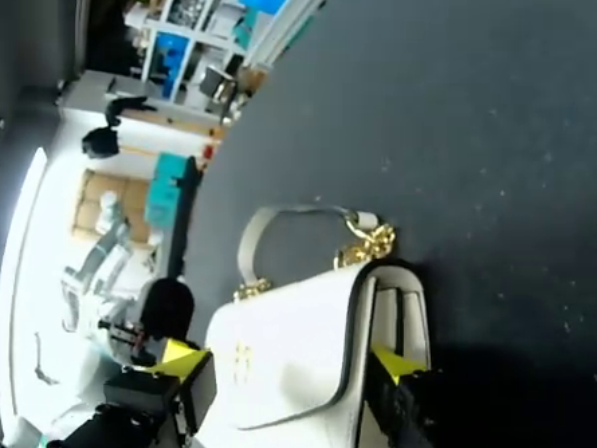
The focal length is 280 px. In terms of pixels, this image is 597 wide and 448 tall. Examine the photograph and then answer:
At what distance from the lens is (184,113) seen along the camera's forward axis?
10.641 ft

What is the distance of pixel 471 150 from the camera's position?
114 millimetres

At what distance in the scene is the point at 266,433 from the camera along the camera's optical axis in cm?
10.0

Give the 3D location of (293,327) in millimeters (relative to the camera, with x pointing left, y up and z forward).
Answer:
(2, -41, 108)

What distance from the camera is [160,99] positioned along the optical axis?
3.06m

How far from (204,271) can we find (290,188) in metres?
0.32

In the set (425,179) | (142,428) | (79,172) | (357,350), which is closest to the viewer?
(142,428)

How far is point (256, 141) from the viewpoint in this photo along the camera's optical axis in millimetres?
408

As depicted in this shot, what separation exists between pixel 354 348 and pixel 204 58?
3360 millimetres

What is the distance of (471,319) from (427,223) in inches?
2.05

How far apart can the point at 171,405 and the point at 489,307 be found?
0.12 m

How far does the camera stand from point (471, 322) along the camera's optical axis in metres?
0.10

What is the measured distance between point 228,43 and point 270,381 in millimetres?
2988

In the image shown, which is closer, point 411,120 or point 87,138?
point 411,120

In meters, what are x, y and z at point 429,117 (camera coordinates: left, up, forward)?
(-0.074, 0.061, 0.140)

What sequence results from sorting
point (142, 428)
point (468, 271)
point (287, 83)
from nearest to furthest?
1. point (142, 428)
2. point (468, 271)
3. point (287, 83)

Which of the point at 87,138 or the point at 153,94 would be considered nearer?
the point at 87,138

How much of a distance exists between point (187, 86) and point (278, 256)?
3.67m

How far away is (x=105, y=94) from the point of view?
280.2 cm

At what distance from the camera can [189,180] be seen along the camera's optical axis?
138.6 cm

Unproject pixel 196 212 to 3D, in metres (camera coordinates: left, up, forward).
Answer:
(0.288, 0.035, 0.771)

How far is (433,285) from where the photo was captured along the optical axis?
11.8 cm
